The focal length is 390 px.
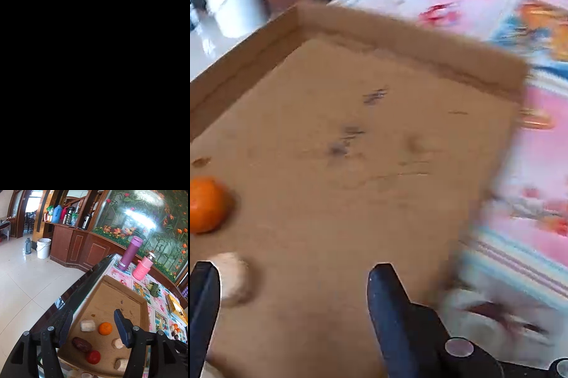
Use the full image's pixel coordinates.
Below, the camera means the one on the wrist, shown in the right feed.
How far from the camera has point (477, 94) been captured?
263 mm

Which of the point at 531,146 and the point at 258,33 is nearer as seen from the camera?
the point at 531,146

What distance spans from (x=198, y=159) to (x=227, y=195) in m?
0.05

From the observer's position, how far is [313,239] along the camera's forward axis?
0.20 m

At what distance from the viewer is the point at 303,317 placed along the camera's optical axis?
17.8 cm

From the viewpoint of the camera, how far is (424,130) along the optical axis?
0.805 ft

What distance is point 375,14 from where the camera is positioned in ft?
0.90

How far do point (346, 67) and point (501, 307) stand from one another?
0.680ft

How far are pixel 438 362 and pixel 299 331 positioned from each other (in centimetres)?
11.2

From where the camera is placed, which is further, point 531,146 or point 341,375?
point 531,146

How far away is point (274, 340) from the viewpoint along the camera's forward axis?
0.560 ft

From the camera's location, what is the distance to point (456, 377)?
2.93 inches

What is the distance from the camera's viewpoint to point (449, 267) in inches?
7.66

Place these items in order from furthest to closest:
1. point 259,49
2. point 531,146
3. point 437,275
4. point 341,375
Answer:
point 259,49 > point 531,146 > point 437,275 > point 341,375

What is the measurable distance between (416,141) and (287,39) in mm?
154

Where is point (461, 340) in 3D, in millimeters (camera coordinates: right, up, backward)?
(20, -35, -85)

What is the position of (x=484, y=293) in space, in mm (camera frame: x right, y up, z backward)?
(54, -52, -184)
